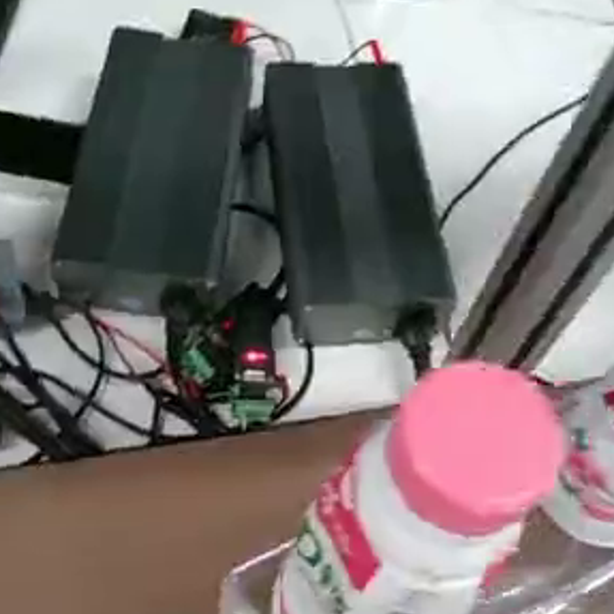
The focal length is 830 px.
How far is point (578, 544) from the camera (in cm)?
39.8
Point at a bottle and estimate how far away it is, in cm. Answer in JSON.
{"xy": [416, 516], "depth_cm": 20.2}
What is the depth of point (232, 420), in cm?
61.5
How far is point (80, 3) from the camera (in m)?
0.775
